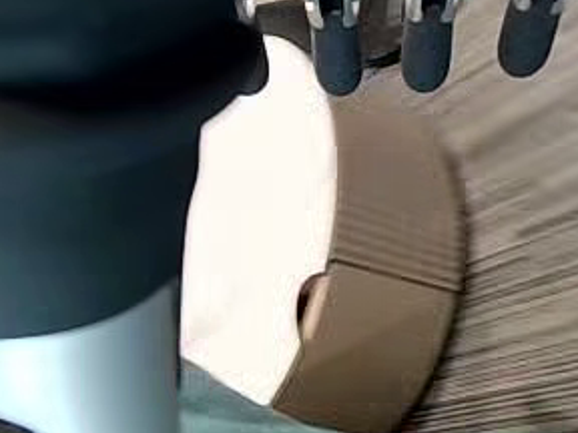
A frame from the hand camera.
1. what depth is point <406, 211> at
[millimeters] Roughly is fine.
It's roughly 774 mm from the lens.
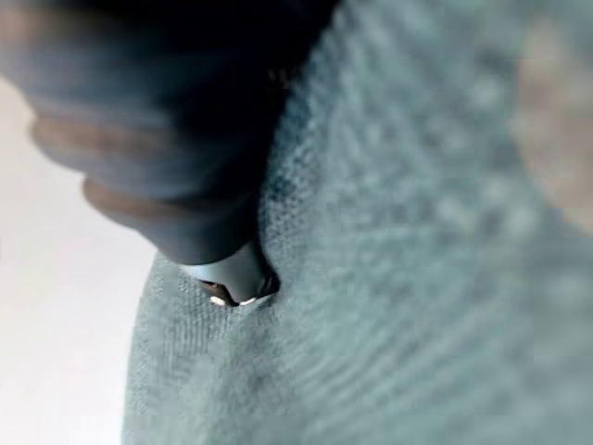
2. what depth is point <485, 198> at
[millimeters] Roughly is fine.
It's roughly 35 mm from the lens.
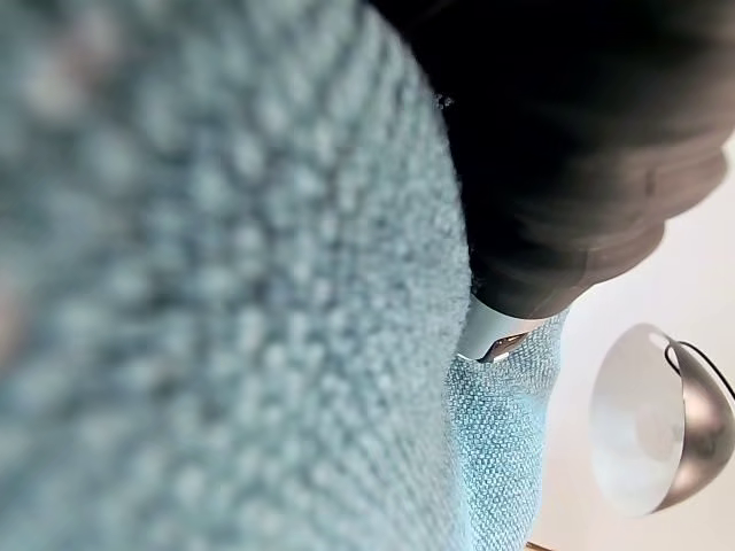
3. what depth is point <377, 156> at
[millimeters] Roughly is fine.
It's roughly 67 mm from the lens.
